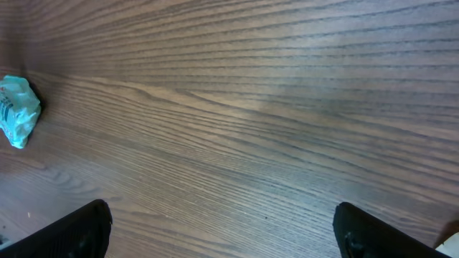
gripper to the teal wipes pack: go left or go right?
Going by the photo, left.
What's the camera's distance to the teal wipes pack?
Roughly 33.8 centimeters.
